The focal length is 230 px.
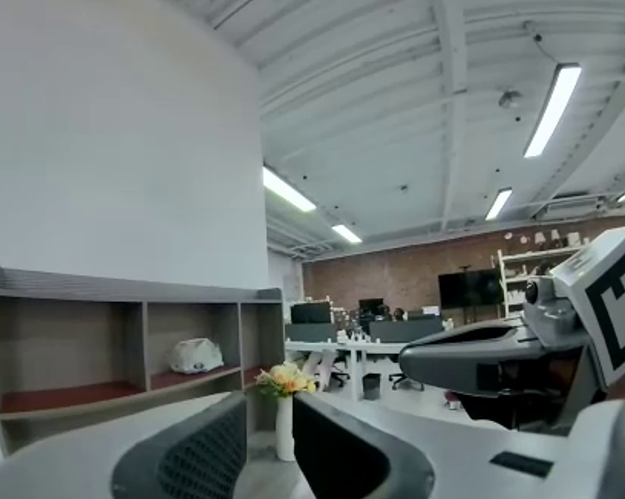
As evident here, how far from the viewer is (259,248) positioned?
1.038 metres

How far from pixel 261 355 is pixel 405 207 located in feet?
12.247

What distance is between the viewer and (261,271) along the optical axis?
1.016 m

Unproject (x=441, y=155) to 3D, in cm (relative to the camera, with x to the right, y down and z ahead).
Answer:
(156.6, -114.0, 265.7)

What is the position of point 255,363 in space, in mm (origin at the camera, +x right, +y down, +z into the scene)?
(-225, 468, 857)

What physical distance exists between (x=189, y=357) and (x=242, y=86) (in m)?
1.439

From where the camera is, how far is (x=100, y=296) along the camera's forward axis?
1.073 ft

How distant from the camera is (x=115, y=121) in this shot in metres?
0.505

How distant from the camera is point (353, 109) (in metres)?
2.002

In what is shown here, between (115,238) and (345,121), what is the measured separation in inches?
86.86

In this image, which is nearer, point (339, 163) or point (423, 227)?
point (339, 163)

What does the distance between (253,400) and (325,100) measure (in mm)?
2211

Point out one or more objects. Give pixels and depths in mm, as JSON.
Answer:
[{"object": "tissue pack", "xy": [193, 357], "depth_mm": 535}]

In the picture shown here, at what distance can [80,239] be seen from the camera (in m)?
0.383

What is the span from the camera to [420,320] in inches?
95.44

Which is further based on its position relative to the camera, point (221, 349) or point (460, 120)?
point (460, 120)

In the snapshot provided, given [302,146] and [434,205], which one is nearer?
[302,146]

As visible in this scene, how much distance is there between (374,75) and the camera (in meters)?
1.658
